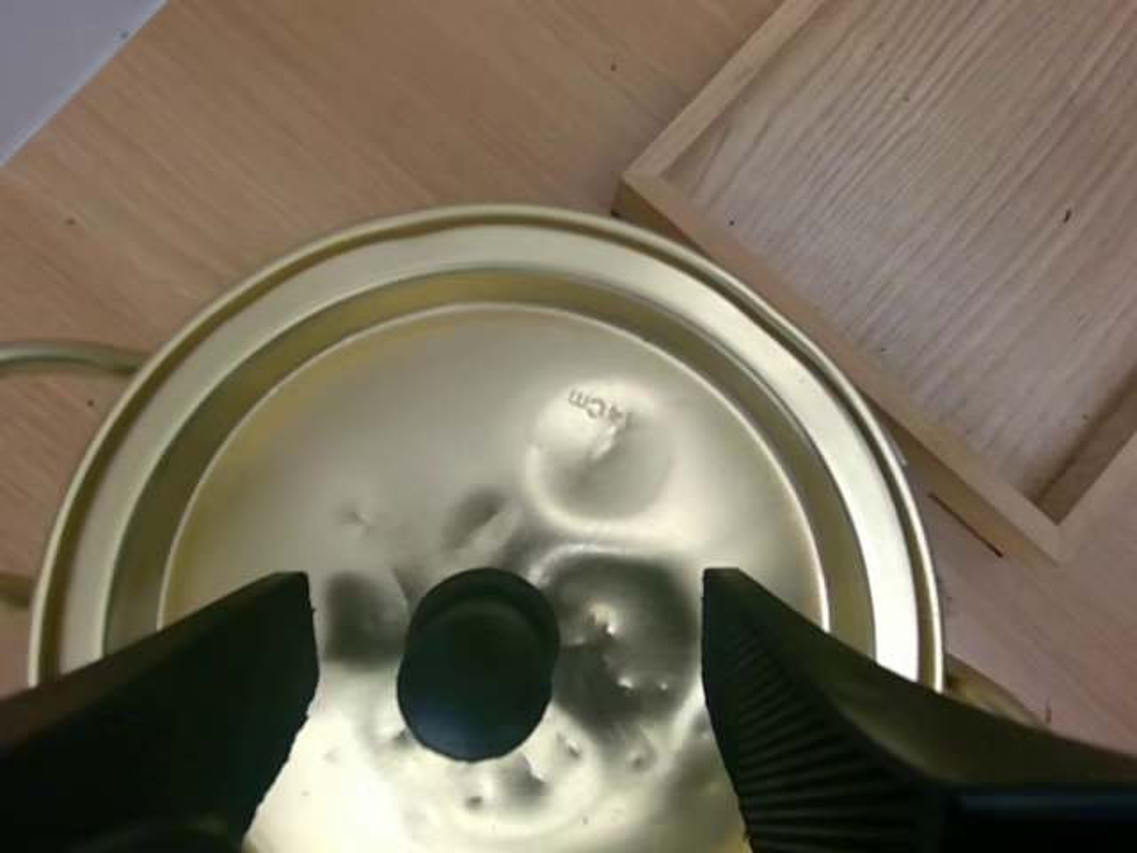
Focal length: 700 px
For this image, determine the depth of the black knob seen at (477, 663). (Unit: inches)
approx. 4.0 inches

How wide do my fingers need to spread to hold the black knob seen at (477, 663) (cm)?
approx. 2.3 centimetres

